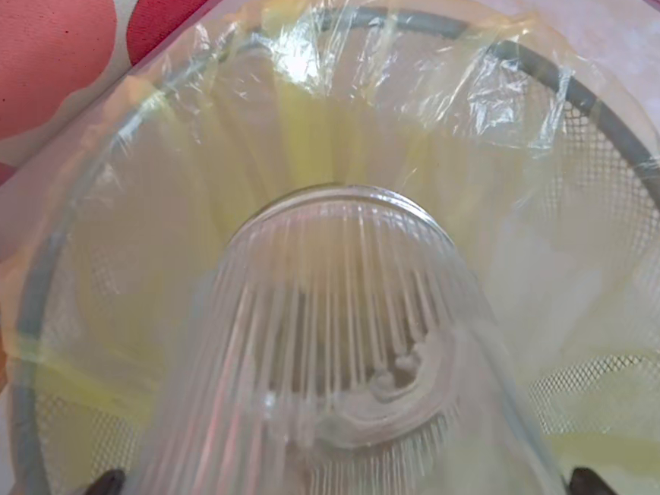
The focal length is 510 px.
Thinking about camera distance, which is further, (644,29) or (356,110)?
(644,29)

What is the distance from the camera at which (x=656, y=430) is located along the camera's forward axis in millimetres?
172

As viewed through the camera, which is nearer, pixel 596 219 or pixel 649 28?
pixel 596 219

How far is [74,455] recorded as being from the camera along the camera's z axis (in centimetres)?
17.2

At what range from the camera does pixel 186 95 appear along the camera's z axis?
19.3cm

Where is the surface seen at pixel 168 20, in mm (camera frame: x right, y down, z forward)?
(-173, -231, 538)

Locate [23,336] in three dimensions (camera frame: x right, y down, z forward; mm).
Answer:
(-97, 26, 168)

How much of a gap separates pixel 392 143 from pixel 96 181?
0.115 m

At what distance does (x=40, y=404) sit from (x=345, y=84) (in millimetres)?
148

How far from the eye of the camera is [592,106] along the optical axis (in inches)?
7.42

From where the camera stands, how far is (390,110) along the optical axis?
205 mm

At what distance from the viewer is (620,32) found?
50.8 cm

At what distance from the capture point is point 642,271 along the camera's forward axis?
7.29 inches

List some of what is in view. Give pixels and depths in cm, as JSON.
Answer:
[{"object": "bin", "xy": [608, 390], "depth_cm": 19.8}]

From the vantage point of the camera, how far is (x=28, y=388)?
0.544 feet

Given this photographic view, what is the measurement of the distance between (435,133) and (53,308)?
0.503 feet

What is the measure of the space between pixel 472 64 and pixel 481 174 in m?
0.044

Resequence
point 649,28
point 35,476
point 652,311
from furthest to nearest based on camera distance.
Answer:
1. point 649,28
2. point 652,311
3. point 35,476
